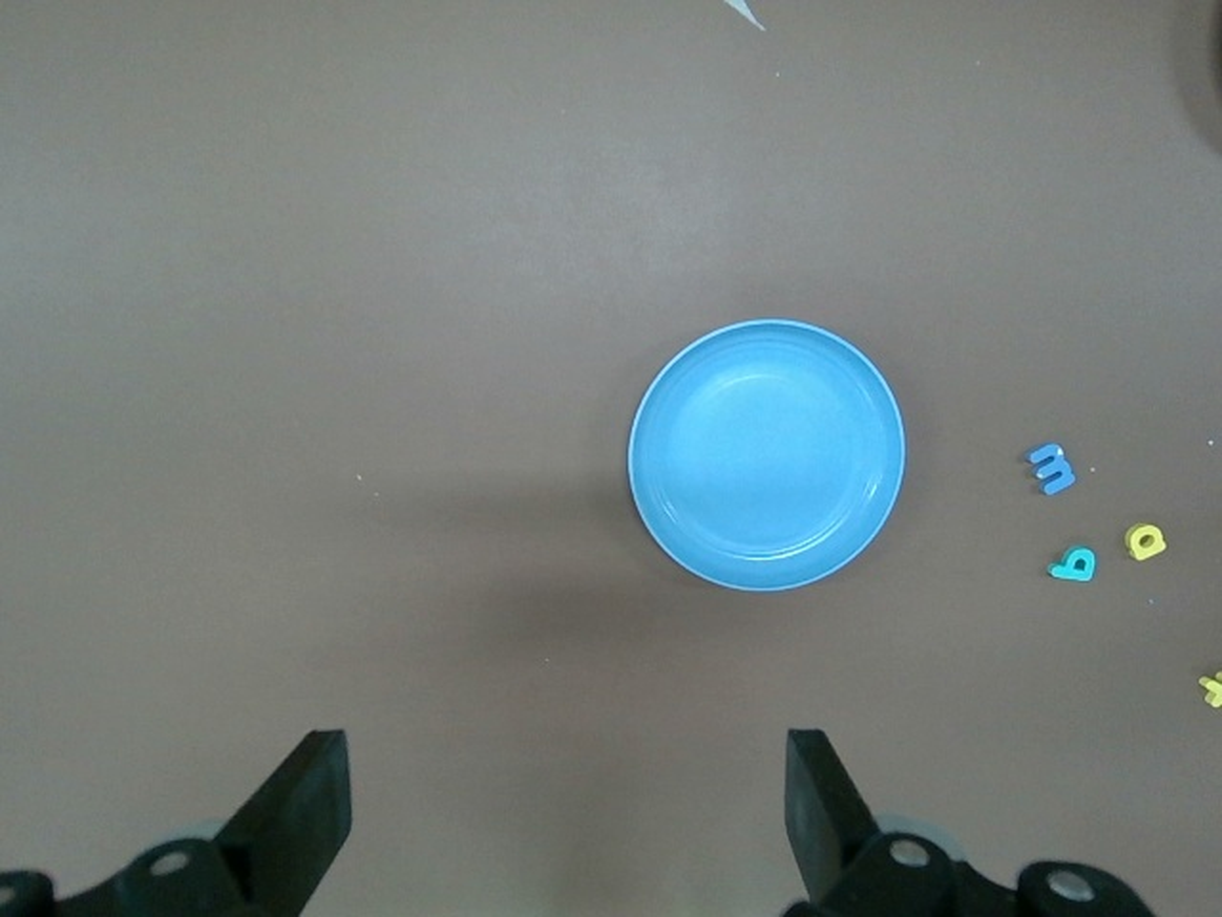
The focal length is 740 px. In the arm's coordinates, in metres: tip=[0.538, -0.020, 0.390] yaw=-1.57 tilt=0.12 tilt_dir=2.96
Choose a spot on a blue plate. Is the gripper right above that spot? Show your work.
Blue plate: pixel (768, 455)
Going straight down, the gripper lands at: (615, 440)
Error right in the image ≈ 0.113 m
Error up in the image ≈ -0.012 m
Image right, in the arm's axes = (cos(yaw), sin(yaw)) = (cos(-1.57), sin(-1.57)) = (0.001, -1.000)
Image up, in the arm's axes = (-sin(yaw), cos(yaw)) = (1.000, 0.001)
Move = error right · image right + error up · image up = 0.113 · (0.001, -1.000) + (-0.012) · (1.000, 0.001) = (-0.012, -0.113) m
New position = tip + move = (0.538, -0.020) + (-0.012, -0.113) = (0.526, -0.133) m
Distance to move = √((-0.012)² + (-0.113)²) = 0.114 m
Lined up (within 0.02 m)? 0.114 ≥ 0.02, so no
